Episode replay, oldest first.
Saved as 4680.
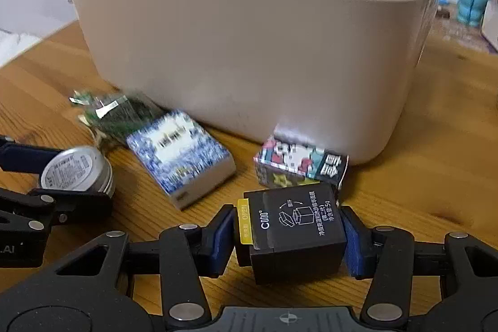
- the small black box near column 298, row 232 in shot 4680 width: 33 mm
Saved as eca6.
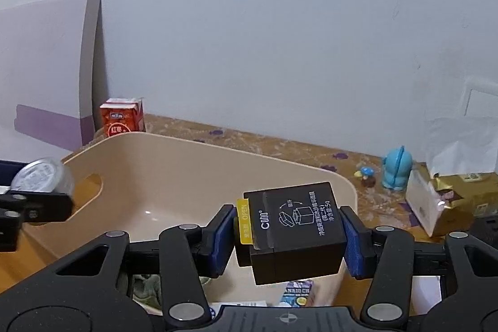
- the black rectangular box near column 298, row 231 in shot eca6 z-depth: 114 mm
